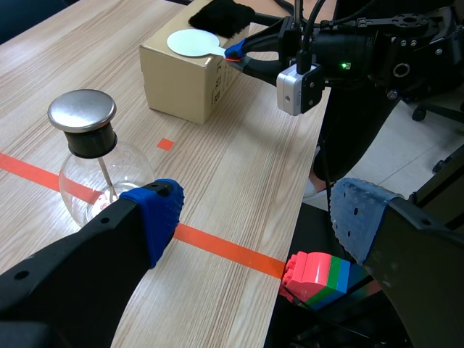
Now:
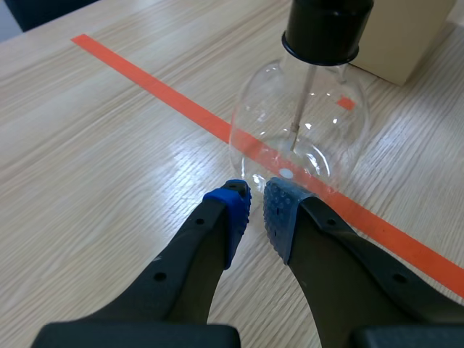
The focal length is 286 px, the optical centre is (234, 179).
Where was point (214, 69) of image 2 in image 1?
[59, 137]
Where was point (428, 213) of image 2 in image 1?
[216, 213]
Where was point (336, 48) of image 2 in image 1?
[98, 150]
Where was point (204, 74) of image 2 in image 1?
[51, 143]
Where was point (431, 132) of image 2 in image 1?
[221, 156]
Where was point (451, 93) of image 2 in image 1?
[235, 125]
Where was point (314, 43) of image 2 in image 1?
[84, 150]
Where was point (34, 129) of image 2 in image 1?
out of view
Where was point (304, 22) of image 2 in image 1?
[73, 142]
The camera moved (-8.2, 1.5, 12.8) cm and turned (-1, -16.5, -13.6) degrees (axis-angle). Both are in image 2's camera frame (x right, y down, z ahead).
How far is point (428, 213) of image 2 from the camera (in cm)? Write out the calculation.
Same point in image 1: (216, 213)
Lens distortion: small
Corrected for the turn = (216, 213) rotated by (1, 16.5, 13.6) degrees = (291, 213)
Disparity in x = 291 - 428 = -137 px
Pixels from centre = 291 - 234 = 57 px
Depth = (focal length * move right - pixels from centre * move ahead) / disparity = (286 * (-8.2) - 57 * 12.8) / (-137) = (-2345.2 - 729.6) / (-137) = -3074.8 / (-137) = 22.4 cm
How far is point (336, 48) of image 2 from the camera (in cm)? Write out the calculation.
Same point in image 1: (98, 150)
Lens distortion: small
Corrected for the turn = (98, 150) rotated by (1, 16.5, 13.6) degrees = (198, 128)
Disparity in x = 198 - 336 = -138 px
Pixels from centre = 198 - 234 = -36 px
Depth = (focal length * move right - pixels from centre * move ahead) / disparity = (286 * (-8.2) - (-36) * 12.8) / (-138) = (-2345.2 - (-460.8)) / (-138) = -1884.4 / (-138) = 13.7 cm
